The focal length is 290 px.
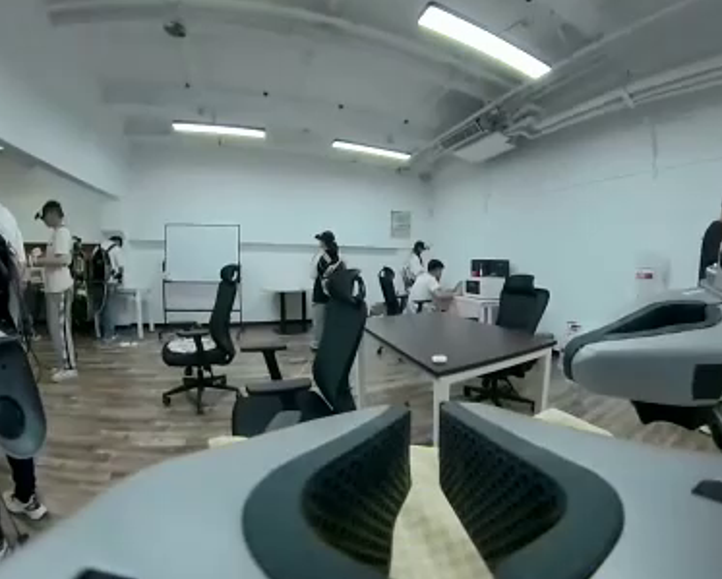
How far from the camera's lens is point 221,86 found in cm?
359.8

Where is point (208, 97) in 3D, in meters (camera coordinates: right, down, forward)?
(-2.445, -2.823, 3.821)

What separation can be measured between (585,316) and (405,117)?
4.166 metres

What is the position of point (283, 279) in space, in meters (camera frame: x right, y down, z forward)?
(-1.442, -0.171, 5.487)

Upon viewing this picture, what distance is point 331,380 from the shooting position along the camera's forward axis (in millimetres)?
1437

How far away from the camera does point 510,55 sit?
1.779 m

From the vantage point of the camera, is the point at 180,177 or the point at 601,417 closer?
the point at 601,417

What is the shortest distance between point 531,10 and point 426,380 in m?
4.193

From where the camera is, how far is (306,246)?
5536 mm

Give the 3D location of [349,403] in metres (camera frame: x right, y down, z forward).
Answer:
(-0.070, 0.580, 1.463)

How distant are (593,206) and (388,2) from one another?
11.001ft

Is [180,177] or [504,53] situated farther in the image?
[180,177]

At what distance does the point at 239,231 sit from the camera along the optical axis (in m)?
5.110

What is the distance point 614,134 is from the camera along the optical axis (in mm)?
2378

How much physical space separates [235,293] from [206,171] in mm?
3505

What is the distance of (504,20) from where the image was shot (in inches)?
84.47

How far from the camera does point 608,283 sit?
267.5 cm

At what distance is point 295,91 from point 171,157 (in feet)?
8.738

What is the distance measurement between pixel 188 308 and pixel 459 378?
516.5 centimetres

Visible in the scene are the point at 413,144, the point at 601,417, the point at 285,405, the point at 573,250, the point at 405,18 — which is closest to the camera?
the point at 285,405

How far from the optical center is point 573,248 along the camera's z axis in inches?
122.68

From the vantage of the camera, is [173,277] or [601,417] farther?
[173,277]

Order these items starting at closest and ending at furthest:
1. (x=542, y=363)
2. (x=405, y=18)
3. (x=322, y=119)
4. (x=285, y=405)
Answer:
1. (x=285, y=405)
2. (x=542, y=363)
3. (x=405, y=18)
4. (x=322, y=119)
